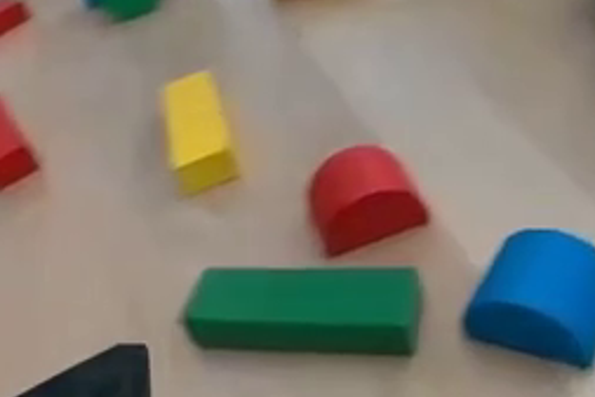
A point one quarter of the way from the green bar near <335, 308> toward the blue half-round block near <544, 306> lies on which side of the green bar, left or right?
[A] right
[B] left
A
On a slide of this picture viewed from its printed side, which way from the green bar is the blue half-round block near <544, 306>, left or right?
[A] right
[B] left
A
